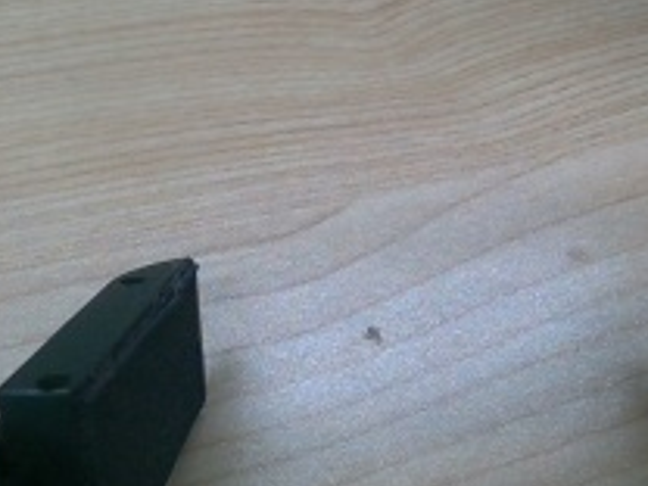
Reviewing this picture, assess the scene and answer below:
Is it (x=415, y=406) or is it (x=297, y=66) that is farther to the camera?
(x=297, y=66)

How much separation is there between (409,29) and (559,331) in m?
0.102

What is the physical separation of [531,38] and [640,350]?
99 mm

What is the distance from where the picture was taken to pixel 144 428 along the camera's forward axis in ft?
0.274

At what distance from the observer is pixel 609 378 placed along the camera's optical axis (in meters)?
0.143

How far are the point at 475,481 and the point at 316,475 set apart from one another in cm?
3.2

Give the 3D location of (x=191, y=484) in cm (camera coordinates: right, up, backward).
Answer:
(-2.5, -4.7, -13.0)

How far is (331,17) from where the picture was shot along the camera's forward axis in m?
0.205

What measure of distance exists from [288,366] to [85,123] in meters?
0.088

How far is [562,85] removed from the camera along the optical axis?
0.188m

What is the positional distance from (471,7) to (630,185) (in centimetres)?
7.5

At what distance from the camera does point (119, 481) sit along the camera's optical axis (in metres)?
0.076

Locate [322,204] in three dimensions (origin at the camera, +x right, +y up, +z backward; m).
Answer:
(0.000, 0.009, -0.168)

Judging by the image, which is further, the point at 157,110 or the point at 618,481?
the point at 157,110

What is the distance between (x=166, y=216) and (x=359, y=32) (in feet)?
0.268

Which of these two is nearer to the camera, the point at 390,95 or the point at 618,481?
the point at 618,481

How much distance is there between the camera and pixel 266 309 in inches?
5.97

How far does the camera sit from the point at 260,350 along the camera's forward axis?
0.146m

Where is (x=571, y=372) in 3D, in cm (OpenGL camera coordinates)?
(5.4, -2.8, -14.4)

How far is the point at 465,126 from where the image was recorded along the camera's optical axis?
0.181 meters

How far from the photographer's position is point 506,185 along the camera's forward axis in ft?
0.558
